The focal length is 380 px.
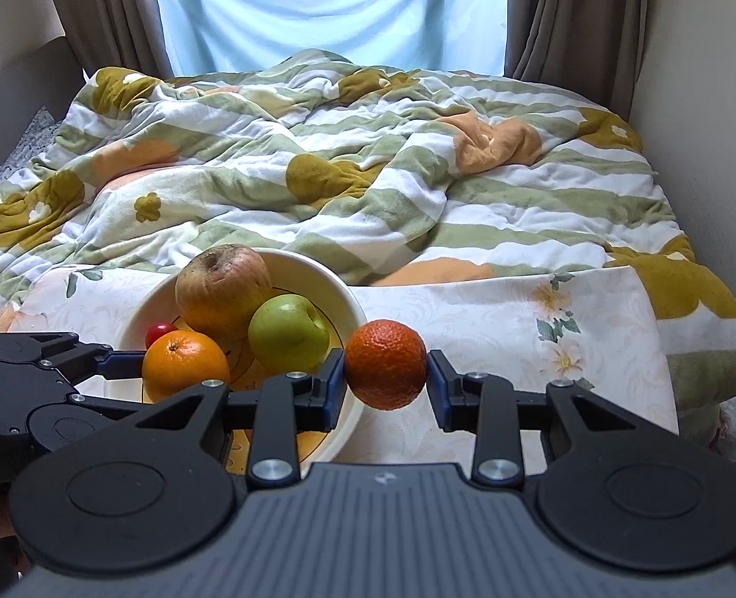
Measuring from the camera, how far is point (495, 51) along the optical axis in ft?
3.61

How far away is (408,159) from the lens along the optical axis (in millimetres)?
621

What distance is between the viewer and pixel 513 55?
100.0cm

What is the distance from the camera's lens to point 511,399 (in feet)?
0.28

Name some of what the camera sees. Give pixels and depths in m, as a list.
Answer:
- dark orange mandarin (387, 363): 0.125 m
- bowl (348, 301): 0.256 m
- striped flowered quilt (369, 167): 0.703 m

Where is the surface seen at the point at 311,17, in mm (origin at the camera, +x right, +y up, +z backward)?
(-209, 971, -1071)

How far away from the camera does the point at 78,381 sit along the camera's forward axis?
0.556 ft

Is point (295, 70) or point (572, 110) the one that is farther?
point (295, 70)

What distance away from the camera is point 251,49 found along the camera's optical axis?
1.18 metres

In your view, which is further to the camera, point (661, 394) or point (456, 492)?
point (661, 394)

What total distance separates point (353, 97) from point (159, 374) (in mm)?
902

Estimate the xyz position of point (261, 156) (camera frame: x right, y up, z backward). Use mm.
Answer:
(-208, 272, -689)

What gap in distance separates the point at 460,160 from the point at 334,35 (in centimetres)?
85.9

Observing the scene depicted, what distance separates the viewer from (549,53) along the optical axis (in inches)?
36.11

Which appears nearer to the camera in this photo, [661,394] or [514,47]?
[661,394]

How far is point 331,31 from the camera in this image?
1.11 m

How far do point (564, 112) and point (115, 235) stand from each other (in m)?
1.03

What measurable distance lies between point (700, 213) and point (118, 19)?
73.80 inches
